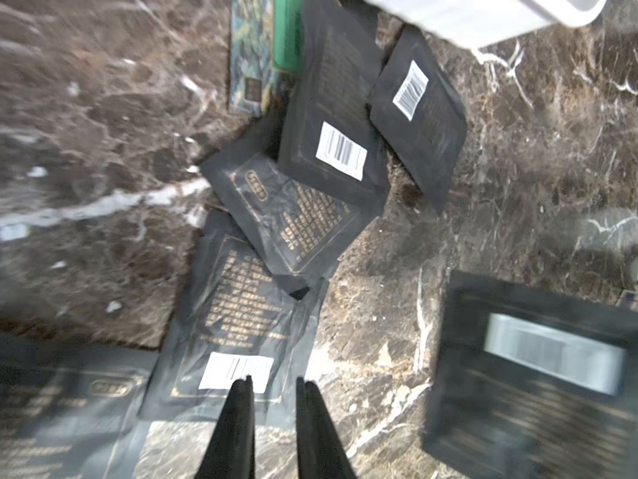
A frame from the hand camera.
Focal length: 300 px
the spot at <89, 442>/the spot at <344, 85> closer to camera: the spot at <89, 442>
distance to the barcode label at <223, 368> minus distance to the spot at <9, 108>: 2.1 inches
viewer distance to the spot at <310, 220>: 5.9 inches
